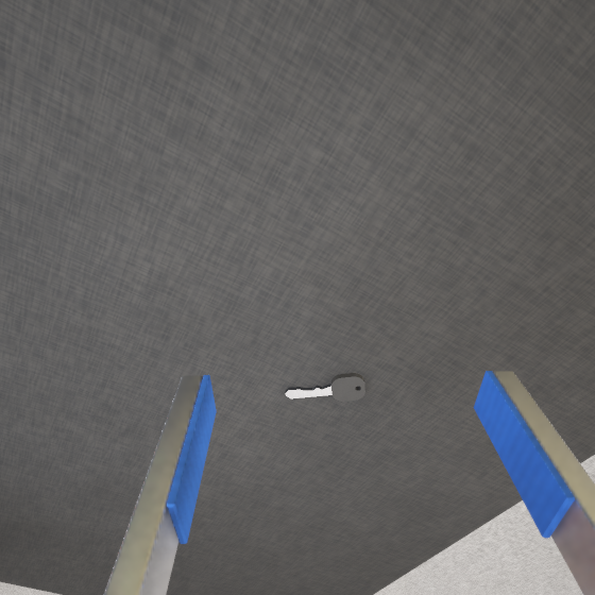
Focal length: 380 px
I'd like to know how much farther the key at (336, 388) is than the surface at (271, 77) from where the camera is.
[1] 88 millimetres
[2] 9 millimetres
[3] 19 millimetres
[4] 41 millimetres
1

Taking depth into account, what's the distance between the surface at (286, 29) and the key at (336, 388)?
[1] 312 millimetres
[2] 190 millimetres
2

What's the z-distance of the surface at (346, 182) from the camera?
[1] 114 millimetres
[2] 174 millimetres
2

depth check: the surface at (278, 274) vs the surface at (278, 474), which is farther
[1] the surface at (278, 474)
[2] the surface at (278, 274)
1

